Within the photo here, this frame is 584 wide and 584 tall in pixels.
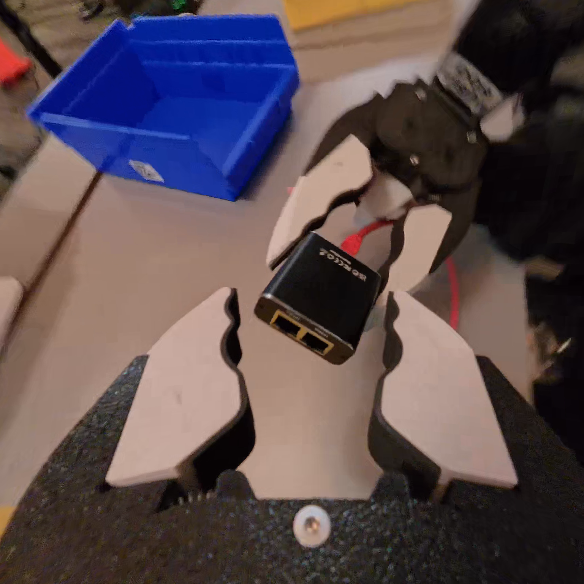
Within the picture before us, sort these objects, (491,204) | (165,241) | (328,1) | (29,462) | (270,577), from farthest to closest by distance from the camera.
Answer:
(328,1)
(165,241)
(29,462)
(491,204)
(270,577)

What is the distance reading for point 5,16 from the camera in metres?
1.803

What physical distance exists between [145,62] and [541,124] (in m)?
0.577

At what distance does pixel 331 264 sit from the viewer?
0.544ft

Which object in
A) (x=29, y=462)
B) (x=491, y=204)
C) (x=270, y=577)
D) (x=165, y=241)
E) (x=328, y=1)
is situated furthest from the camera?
(x=328, y=1)

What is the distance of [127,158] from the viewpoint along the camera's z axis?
1.426 ft

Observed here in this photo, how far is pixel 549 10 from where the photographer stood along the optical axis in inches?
4.50

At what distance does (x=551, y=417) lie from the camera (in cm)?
25.8

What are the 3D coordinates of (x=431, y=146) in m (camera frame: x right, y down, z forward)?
(0.087, -0.088, 0.189)

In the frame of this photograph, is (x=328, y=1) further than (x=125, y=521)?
Yes

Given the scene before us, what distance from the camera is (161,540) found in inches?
1.81

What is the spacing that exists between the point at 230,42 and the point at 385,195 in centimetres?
38.6

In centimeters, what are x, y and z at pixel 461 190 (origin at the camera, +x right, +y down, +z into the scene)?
(10.9, -6.3, 19.1)

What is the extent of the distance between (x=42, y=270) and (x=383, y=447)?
540mm

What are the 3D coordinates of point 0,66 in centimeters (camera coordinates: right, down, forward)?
(-214.8, -165.7, 262.6)

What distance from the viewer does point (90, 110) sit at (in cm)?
50.7

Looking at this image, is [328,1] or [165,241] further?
[328,1]

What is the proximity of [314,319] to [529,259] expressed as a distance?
255mm

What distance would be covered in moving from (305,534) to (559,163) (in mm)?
311

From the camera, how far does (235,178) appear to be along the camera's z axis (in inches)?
15.31

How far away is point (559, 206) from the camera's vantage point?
23.9 cm

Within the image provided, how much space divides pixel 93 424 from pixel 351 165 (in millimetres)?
177

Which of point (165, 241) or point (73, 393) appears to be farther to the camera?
point (165, 241)
